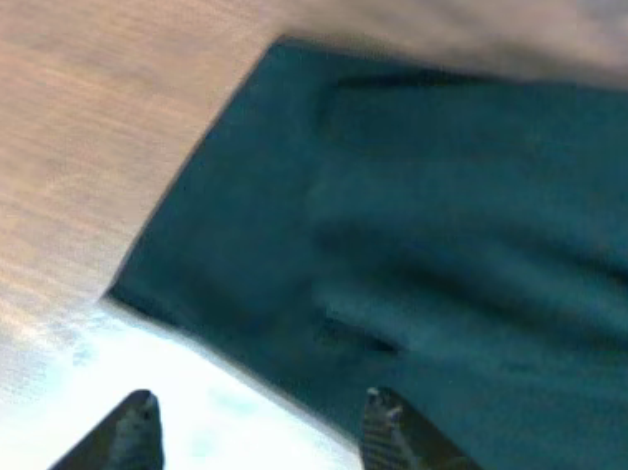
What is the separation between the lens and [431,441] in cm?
7.5

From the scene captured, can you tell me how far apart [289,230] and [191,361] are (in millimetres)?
84

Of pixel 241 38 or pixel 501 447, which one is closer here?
pixel 241 38

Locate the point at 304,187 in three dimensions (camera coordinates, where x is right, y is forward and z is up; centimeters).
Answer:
(-0.6, 27.1, 2.4)

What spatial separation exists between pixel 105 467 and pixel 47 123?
241mm

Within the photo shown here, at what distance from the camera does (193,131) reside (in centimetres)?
26.6

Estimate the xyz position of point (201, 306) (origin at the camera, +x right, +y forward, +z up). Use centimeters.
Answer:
(-5.8, 27.2, -3.7)

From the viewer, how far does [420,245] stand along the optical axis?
0.277 m

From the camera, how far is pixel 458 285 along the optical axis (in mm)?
279

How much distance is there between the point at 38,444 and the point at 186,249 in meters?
0.131

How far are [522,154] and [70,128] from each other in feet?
0.747

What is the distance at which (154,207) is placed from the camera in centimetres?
26.7

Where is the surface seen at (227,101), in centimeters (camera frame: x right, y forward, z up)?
(-4.4, 26.6, 6.7)

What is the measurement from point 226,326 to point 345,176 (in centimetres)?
9.7

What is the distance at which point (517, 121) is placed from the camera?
0.906ft

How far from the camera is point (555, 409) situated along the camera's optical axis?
0.939 feet

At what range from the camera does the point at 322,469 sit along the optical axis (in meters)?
0.283

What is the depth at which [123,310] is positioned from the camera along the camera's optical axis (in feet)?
0.885

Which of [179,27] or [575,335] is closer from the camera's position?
[179,27]

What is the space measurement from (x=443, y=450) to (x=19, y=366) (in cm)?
26.3
